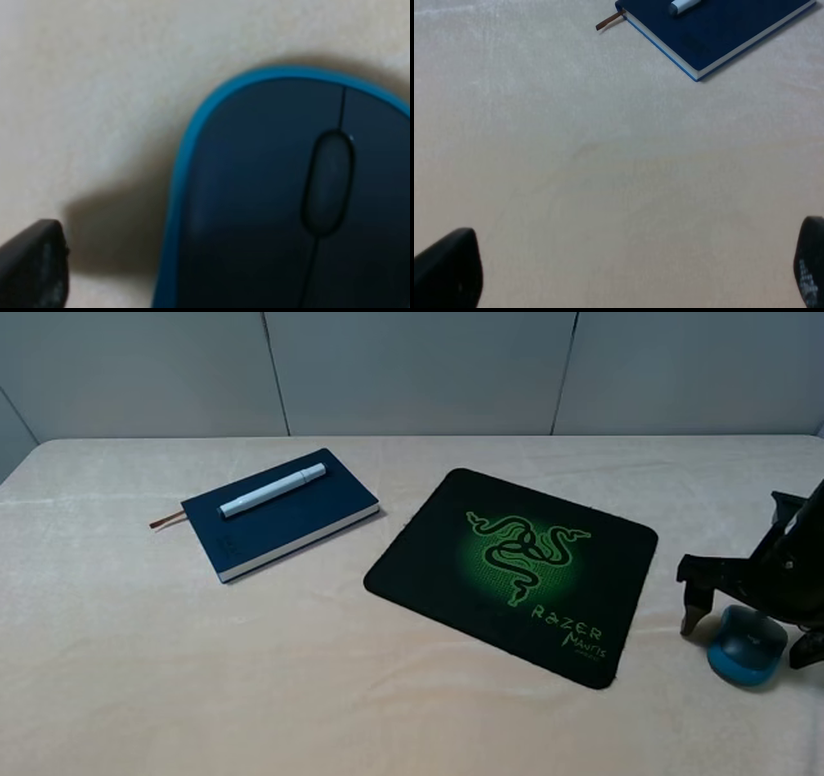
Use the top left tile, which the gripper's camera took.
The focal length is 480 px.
In the end effector's own frame, reaching the mouse at (306, 200) takes a move of 0.4 inches to the right, 1.0 inches up and 0.6 inches back.
